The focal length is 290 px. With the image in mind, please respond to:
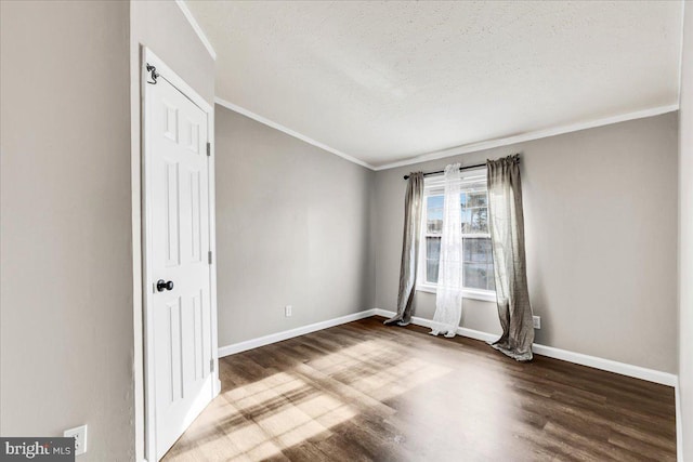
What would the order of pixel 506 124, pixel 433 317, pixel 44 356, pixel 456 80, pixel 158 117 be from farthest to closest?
1. pixel 433 317
2. pixel 506 124
3. pixel 456 80
4. pixel 158 117
5. pixel 44 356

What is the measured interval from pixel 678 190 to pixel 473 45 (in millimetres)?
2213

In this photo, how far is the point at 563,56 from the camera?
2012mm

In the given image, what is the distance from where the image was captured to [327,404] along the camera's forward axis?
2.26 metres

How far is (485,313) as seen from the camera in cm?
366

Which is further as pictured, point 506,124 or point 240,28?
point 506,124

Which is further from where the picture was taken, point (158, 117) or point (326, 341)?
point (326, 341)

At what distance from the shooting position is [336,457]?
1.71 metres

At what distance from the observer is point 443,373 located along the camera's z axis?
278 centimetres

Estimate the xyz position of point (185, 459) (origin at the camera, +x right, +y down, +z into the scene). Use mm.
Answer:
(-923, 1312, 1693)

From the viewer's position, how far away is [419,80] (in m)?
2.42

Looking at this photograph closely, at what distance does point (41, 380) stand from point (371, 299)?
13.4 ft

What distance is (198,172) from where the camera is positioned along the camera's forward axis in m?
2.16

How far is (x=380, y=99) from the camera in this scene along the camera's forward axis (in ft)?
9.13

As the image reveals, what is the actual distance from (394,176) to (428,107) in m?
1.87

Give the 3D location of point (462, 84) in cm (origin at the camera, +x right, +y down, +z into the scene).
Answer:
(96, -121, 243)

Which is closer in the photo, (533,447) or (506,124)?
(533,447)

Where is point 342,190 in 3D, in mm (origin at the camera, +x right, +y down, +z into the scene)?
(-57, -606, 4457)

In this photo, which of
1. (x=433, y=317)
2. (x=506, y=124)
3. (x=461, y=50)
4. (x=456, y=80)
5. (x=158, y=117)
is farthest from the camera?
(x=433, y=317)

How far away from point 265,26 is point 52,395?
2342 millimetres

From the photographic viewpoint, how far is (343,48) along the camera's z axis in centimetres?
212

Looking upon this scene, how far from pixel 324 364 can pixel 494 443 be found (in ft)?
5.31

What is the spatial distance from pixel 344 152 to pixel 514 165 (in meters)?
2.23
